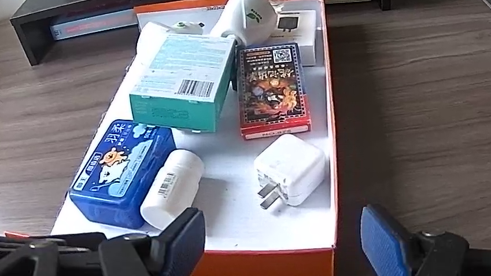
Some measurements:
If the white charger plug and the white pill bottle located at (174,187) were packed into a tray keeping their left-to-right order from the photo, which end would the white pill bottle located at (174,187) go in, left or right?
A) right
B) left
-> B
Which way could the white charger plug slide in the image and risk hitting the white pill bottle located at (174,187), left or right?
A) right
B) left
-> B
